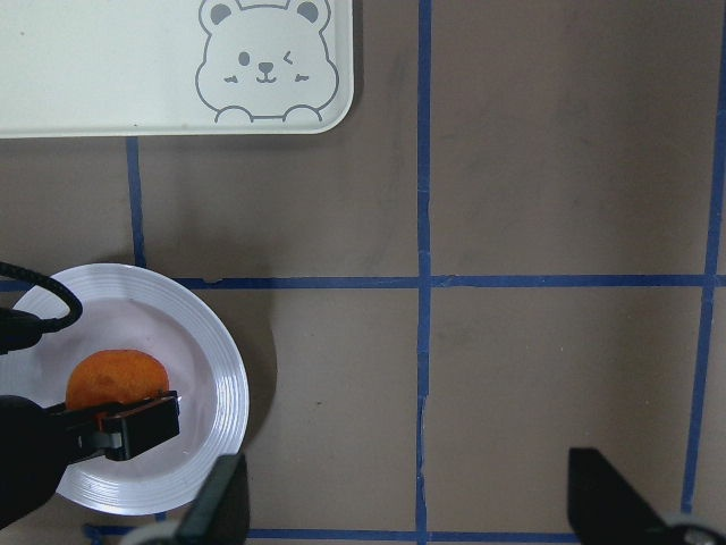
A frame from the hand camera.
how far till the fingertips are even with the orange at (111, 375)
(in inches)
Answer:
9.4
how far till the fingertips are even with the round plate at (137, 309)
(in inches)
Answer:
11.0
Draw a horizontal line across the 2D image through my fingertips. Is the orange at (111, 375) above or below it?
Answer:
above
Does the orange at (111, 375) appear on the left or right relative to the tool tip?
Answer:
left
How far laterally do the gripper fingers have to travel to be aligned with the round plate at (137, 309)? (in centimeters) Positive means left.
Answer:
20.3
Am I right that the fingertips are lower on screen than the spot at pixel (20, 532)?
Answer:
no
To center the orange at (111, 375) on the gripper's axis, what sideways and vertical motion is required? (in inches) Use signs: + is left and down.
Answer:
[8.2, 1.7]
